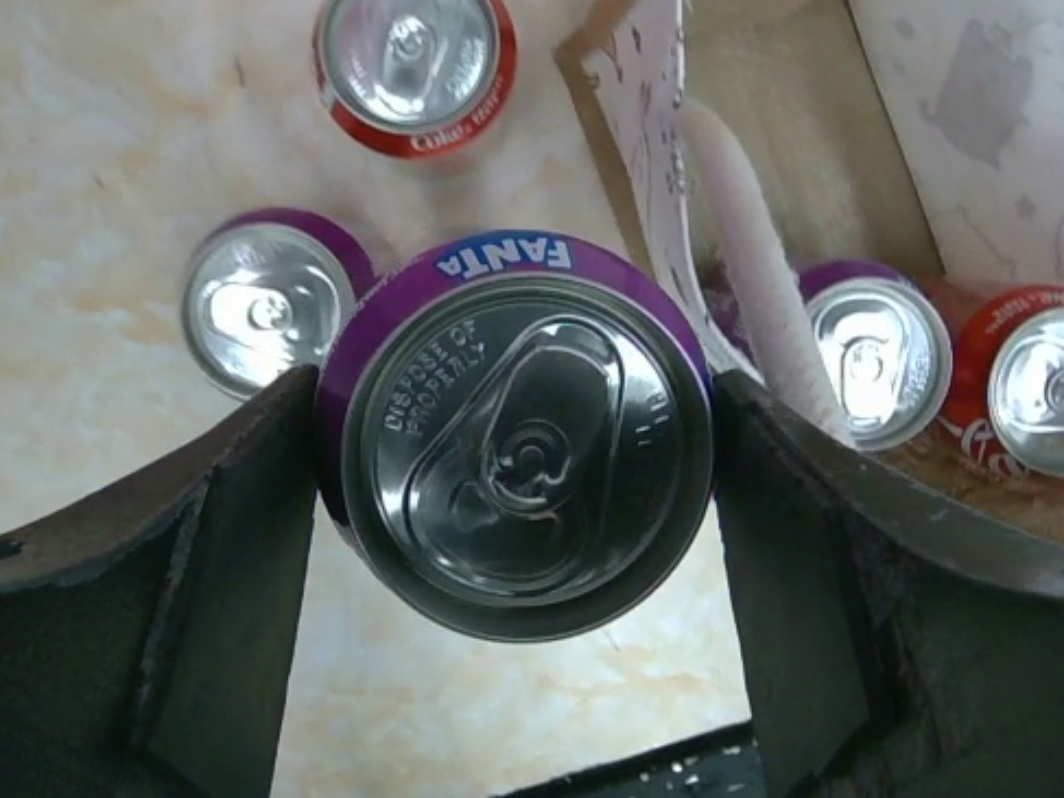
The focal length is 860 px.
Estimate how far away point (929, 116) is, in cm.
34.8
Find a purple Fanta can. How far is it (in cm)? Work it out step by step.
Position in the image: (881, 335)
Opposite edges: (853, 262), (917, 431)
Size in pixels = √((917 - 853)² + (431 - 262)²) = 181 px
Physical size ≈ 5.7 cm
Depth = focal length × physical size / size in pixels = 860 × 5.7 / 181 = 27.1 cm
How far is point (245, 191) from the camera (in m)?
0.37
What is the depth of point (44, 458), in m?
0.37
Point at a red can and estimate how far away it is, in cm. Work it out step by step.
Position in the image: (414, 47)
Opposite edges: (322, 9), (503, 100)
Size in pixels = √((503 - 322)² + (100 - 9)²) = 203 px
Physical size ≈ 6.1 cm
Depth = focal length × physical size / size in pixels = 860 × 6.1 / 203 = 25.8 cm
